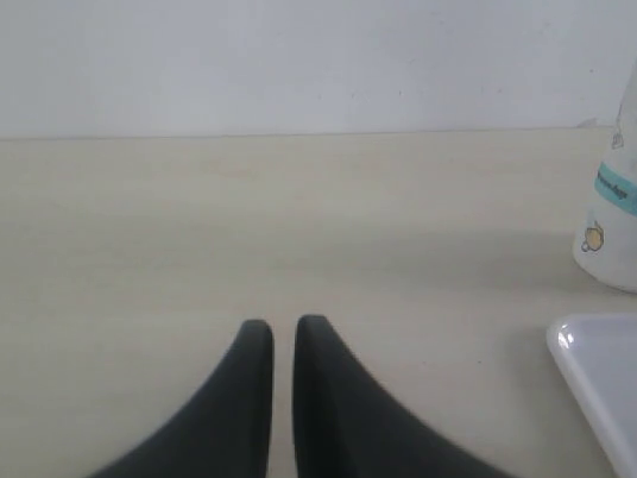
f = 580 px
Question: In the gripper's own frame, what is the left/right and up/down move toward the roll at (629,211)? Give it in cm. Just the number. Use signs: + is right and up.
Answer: [+23.4, -5.7]

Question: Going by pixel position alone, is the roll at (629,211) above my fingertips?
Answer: yes

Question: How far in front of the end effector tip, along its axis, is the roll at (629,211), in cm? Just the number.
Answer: 28.0

